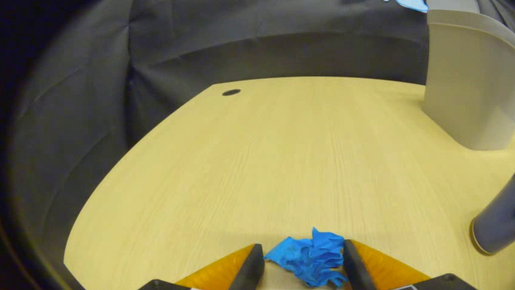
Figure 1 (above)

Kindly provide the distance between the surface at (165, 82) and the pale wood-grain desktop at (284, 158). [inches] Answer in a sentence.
Going straight from the surface at (165, 82) to the pale wood-grain desktop at (284, 158) covers 30.8 inches.
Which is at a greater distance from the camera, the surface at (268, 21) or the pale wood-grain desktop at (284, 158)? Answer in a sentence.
Of the surface at (268, 21) and the pale wood-grain desktop at (284, 158), the more distant from the viewpoint is the surface at (268, 21).
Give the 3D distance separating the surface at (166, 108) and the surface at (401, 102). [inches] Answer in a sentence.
Between the surface at (166, 108) and the surface at (401, 102), the distance is 37.2 inches.
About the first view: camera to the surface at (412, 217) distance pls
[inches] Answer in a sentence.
Measured from the camera, the surface at (412, 217) is 5.5 inches away.
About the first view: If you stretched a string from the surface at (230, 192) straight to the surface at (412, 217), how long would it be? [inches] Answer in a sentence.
Measured in 3D, the distance from the surface at (230, 192) to the surface at (412, 217) is 8.4 inches.
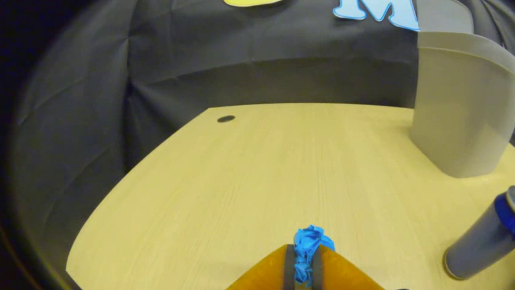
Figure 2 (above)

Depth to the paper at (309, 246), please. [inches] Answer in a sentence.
The camera sees the paper at (309, 246) at a depth of 4.6 inches.
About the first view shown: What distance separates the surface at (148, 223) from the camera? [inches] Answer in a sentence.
The distance from the camera to the surface at (148, 223) is 7.9 inches.
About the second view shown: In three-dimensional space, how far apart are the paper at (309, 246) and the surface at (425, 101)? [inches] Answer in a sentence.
The Euclidean distance from the paper at (309, 246) to the surface at (425, 101) measures 16.5 inches.
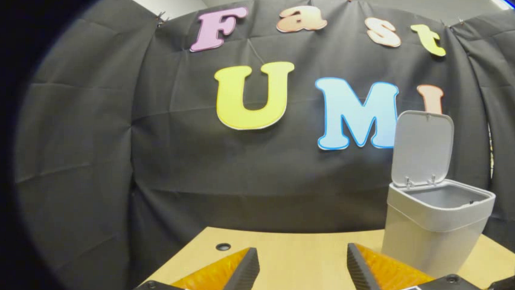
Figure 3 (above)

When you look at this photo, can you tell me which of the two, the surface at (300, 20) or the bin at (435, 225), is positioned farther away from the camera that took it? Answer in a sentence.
From the camera's viewpoint, the farther of the surface at (300, 20) and the bin at (435, 225) is the surface at (300, 20).
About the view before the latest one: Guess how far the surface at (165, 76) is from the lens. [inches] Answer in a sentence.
Relative to the camera, the surface at (165, 76) sits at a depth of 29.7 inches.
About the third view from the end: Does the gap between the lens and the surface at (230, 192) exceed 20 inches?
no
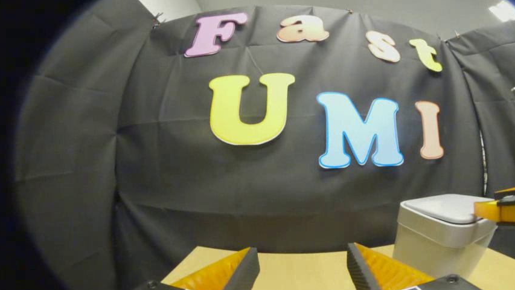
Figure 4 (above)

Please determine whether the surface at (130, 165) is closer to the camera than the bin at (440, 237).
no
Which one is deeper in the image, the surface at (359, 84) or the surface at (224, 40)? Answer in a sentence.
From the camera's viewpoint, the farther of the surface at (224, 40) and the surface at (359, 84) is the surface at (224, 40).
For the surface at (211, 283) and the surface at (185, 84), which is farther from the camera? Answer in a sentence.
Between the surface at (211, 283) and the surface at (185, 84), the object deeper in the scene is the surface at (185, 84).
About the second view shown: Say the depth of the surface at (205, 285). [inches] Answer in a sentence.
The surface at (205, 285) has a depth from the camera of 6.0 inches.
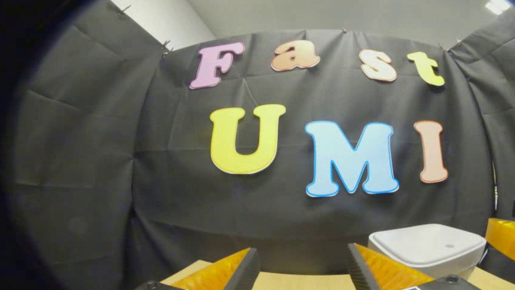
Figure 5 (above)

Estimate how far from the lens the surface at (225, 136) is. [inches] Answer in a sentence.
By my estimate, the surface at (225, 136) is 32.8 inches from the camera.
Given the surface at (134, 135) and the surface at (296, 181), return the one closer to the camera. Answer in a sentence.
Of the surface at (134, 135) and the surface at (296, 181), the shallower in depth is the surface at (296, 181).
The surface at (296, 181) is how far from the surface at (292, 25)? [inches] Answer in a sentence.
The vector from the surface at (292, 25) to the surface at (296, 181) has a length of 82.8 inches.
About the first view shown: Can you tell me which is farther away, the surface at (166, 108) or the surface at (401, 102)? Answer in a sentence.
Measured from the camera, the farther of the surface at (166, 108) and the surface at (401, 102) is the surface at (166, 108).
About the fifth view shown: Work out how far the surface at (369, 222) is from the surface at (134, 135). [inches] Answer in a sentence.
Taking depth into account, the surface at (369, 222) and the surface at (134, 135) are 51.9 inches apart.
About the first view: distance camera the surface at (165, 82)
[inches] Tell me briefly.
The depth at the surface at (165, 82) is 30.7 inches.
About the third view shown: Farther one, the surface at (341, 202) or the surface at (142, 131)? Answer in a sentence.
Of the two, the surface at (341, 202) and the surface at (142, 131), the farther is the surface at (142, 131).
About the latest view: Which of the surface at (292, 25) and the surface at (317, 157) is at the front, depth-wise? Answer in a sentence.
In the depth comparison of the surface at (292, 25) and the surface at (317, 157), the closer one is the surface at (317, 157).
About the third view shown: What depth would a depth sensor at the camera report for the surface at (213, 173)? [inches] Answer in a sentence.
The camera's distance to the surface at (213, 173) comes out to 32.1 inches.
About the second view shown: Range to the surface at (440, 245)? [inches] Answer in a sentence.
Looking through the camera, the surface at (440, 245) is about 4.8 inches away.
